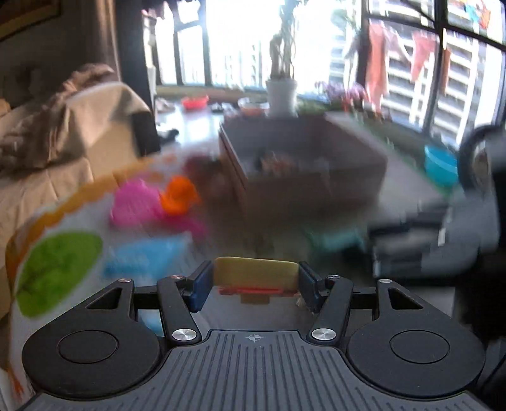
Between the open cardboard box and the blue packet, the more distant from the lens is the open cardboard box.
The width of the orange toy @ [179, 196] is 5 centimeters.
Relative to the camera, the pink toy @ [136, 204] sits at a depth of 28 centimeters.
